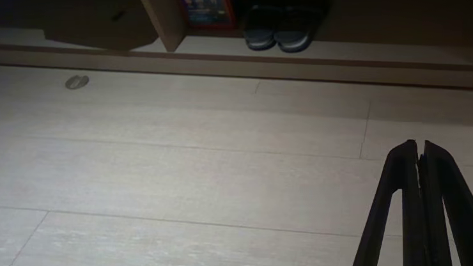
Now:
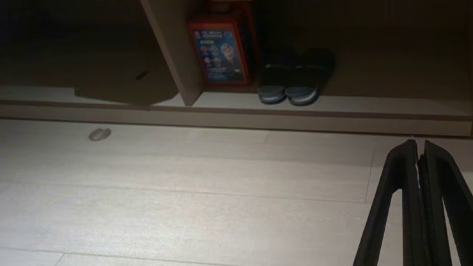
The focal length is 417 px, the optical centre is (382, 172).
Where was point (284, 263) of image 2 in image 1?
[277, 223]
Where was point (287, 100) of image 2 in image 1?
[277, 46]
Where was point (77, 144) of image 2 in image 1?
[54, 93]
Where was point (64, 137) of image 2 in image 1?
[38, 85]
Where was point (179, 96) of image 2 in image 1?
[159, 41]
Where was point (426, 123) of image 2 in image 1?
[426, 73]
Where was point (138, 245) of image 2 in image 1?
[124, 203]
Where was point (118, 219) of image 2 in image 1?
[102, 175]
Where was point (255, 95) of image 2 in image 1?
[242, 40]
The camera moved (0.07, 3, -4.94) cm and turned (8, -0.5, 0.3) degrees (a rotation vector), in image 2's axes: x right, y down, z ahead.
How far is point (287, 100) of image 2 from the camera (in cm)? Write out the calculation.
In image 1: (277, 46)
Lens distortion: small
With the camera's turn undone = (277, 46) rotated by (-8, 0.5, -0.3) degrees = (284, 108)
Parallax in y = 108 - 100 = 8 px, too small to triangulate
Depth by eye ≈ 116.6 cm
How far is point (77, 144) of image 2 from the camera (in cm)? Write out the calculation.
In image 1: (54, 93)
Lens distortion: too large to triangulate
Depth by eye ≈ 117.1 cm
